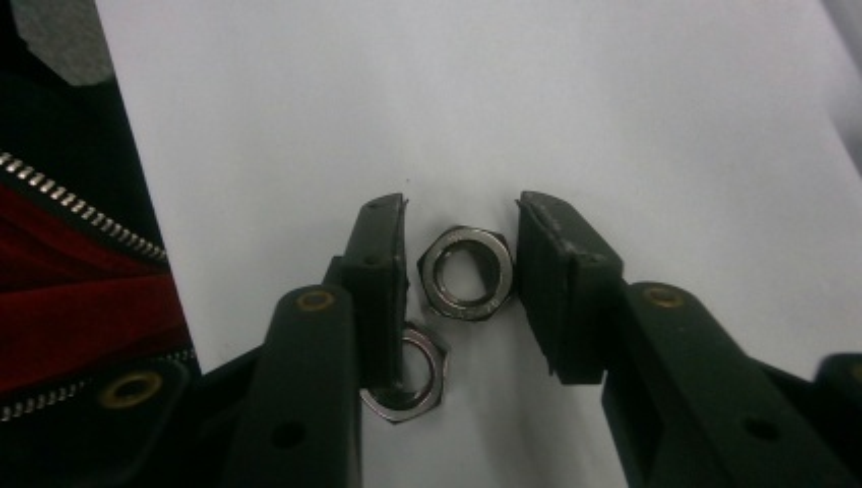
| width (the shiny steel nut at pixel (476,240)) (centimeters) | 2.2 |
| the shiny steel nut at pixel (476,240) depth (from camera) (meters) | 0.096 |
